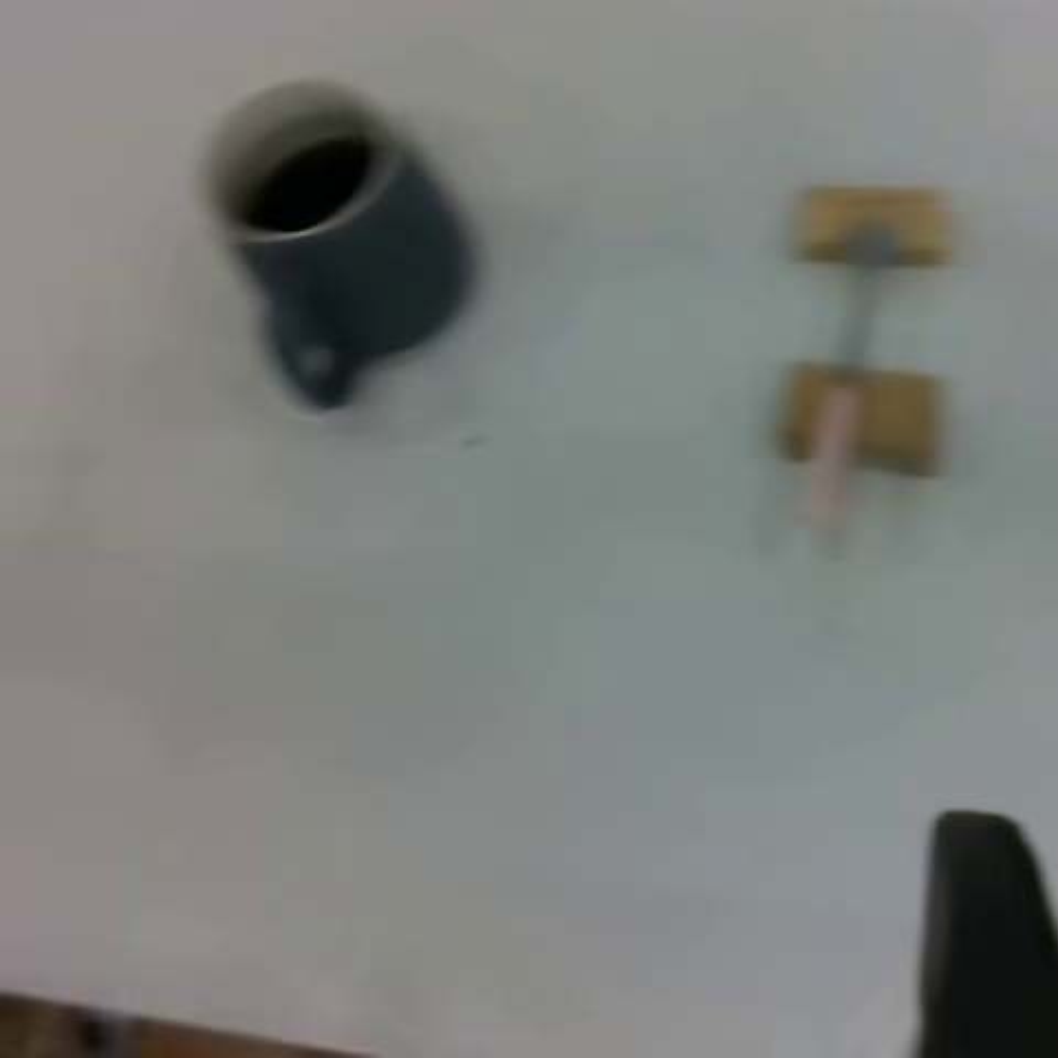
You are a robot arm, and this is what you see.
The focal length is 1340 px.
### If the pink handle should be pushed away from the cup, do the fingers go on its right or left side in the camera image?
left

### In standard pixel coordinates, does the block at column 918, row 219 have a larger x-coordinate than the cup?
yes

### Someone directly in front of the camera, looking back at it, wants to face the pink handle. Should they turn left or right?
left

